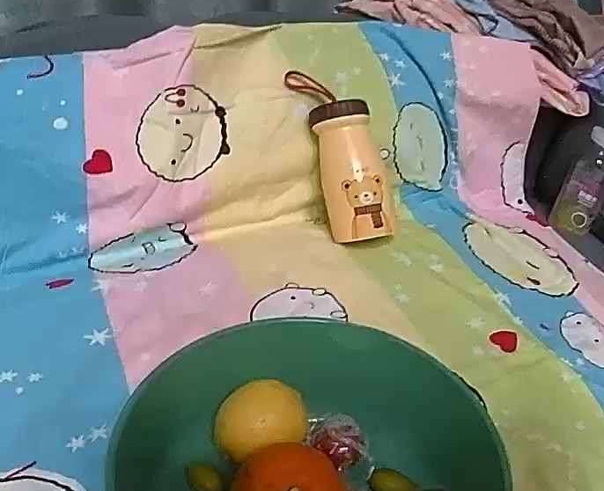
Q1. Ranking point (375, 311) and point (429, 357) by distance from the camera, which comes out farther? Reply in plain English.
A1. Farther: point (375, 311)

Q2. Ranking point (10, 410) and point (366, 202) by distance from the camera, which comes out farther? Reply in plain English.
A2. Farther: point (366, 202)

Q3. Ranking point (202, 78) and point (84, 305) by distance from the camera, which comes out farther? Reply in plain English.
A3. Farther: point (202, 78)

Q4. Point (132, 250) — depth? Reply in plain English.
A4. It's roughly 20.1 inches from the lens.

